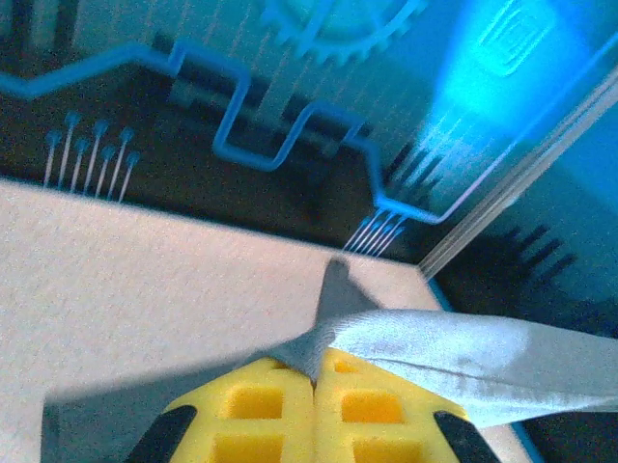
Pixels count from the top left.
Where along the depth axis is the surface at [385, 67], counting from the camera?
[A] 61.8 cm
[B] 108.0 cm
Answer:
[A] 61.8 cm
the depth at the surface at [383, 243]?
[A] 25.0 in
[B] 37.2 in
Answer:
[B] 37.2 in
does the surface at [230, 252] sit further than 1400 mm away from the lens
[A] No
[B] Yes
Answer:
[A] No
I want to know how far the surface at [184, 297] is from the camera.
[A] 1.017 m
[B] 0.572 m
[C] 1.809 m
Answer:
[B] 0.572 m
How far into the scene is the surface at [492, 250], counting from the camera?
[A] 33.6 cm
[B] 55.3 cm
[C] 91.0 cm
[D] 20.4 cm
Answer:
[C] 91.0 cm
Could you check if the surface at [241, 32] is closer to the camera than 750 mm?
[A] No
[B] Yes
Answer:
[B] Yes
